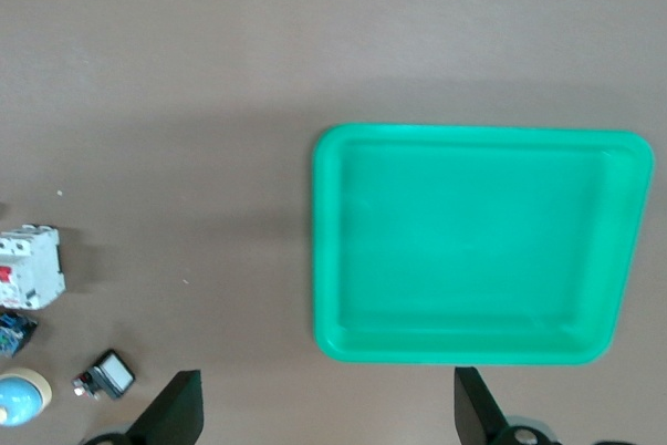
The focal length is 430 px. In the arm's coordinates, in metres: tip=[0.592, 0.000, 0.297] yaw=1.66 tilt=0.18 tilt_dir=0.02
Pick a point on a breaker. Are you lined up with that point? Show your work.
Breaker: pixel (30, 268)
Going straight down, the gripper lands at: (346, 194)
Offset right in the picture ≈ -0.317 m
Offset up in the picture ≈ -0.063 m
Picture right, in the arm's axes = (cos(yaw), sin(yaw)) = (cos(1.66), sin(1.66)) = (-0.089, 0.996)
Picture up, in the arm's axes = (-sin(yaw), cos(yaw)) = (-0.996, -0.089)
Move = offset right × picture right + offset up × picture up = -0.317 × (-0.089, 0.996) + (-0.063) × (-0.996, -0.089) = (0.091, -0.310) m
New position = tip + move = (0.592, 0.000) + (0.091, -0.310) = (0.683, -0.310) m
Distance to move = √(0.091² + (-0.310)²) = 0.323 m
Lined up (within 0.02 m)? 0.323 ≥ 0.02, so no
